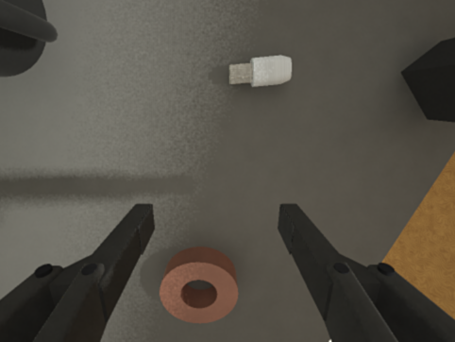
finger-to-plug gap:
9.6 centimeters
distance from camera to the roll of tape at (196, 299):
19.5 centimeters
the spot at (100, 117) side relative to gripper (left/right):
left
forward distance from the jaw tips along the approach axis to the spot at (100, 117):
5.3 centimeters
